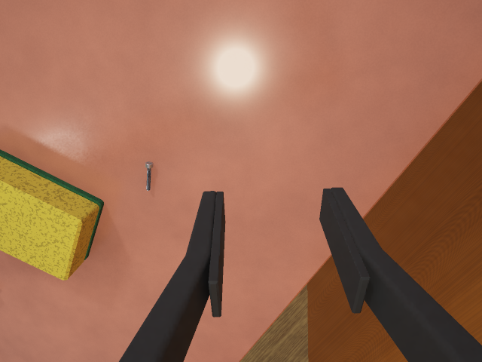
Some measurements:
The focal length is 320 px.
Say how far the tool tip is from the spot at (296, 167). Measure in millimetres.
119
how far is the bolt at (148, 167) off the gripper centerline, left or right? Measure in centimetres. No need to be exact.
8 to the left
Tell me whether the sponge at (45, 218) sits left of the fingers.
Yes.
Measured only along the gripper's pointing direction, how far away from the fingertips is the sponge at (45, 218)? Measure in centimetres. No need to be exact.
10
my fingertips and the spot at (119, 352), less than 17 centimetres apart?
No.
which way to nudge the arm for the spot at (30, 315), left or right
left
